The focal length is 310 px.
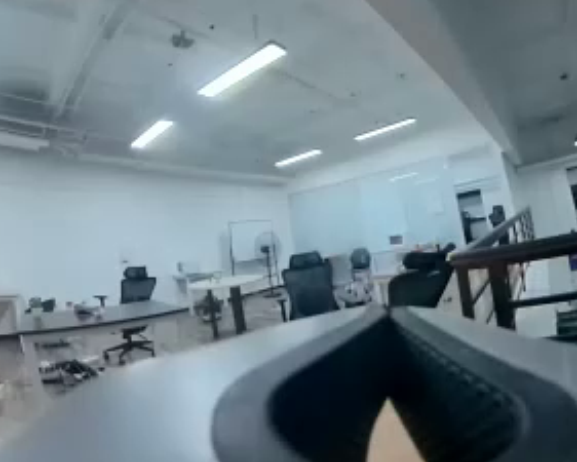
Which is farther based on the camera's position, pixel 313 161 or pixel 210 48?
pixel 313 161

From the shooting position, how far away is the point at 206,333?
4.60m

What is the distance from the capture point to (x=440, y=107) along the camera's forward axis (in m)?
5.38

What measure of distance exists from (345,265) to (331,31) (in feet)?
14.20

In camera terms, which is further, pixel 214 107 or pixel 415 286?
pixel 214 107

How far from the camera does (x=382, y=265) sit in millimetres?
5851

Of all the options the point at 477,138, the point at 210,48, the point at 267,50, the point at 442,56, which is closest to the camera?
the point at 442,56

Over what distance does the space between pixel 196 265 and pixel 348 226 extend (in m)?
2.93

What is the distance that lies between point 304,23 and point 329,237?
13.731ft

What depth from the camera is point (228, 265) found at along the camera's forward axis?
6528mm

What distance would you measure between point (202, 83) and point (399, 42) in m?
2.92

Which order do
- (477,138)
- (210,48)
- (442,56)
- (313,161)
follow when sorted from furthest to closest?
1. (313,161)
2. (477,138)
3. (210,48)
4. (442,56)

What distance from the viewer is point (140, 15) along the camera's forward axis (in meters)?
2.83

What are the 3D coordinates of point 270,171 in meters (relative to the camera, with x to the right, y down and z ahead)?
(-0.417, -1.242, 6.677)

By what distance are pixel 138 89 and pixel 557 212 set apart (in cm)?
859.3

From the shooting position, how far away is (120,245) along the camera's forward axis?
5.36 m

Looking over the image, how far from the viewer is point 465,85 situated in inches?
75.81

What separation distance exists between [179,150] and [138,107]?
117.8cm

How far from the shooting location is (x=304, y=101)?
17.108 feet

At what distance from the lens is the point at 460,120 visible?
5.18 metres

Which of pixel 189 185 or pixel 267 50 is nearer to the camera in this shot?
pixel 267 50

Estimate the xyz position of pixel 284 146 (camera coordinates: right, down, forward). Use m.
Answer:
(-0.138, -1.804, 6.709)

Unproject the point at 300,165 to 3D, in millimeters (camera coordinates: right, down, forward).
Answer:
(233, -1409, 6729)
